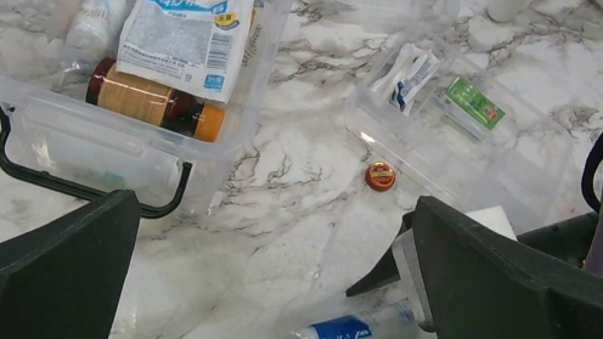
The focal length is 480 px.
If this image loads line by line from the bottom up, which of the brown bottle located at 127,94 or the small orange cap located at 381,175 appears on screen first?
(A) the brown bottle (B) the small orange cap
Answer: B
Which is nearer to bumping into the top border of the picture: the black handle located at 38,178 or the white printed packet located at 184,38?
(A) the black handle (B) the white printed packet
Answer: B
Suppose the small orange cap located at 381,175 is moved to where the white printed packet located at 184,38 now sits. Which way does it go in the image, left or right?
(A) left (B) right
Answer: A
With columns numbered from the right edge, is the column shift that would bring the brown bottle located at 127,94 to the centre negative or positive?
(A) negative (B) positive
Answer: A
Suppose two copies of the brown bottle located at 127,94 slid sideways at the same speed in opposite directions. Which way, left or right, is the one that exits the photo first going?
(A) left (B) right
Answer: A
If the rule is 'grab the small orange cap located at 381,175 unless it is closer to the camera than the black handle', should the small orange cap located at 381,175 be grabbed?
(A) no (B) yes
Answer: B
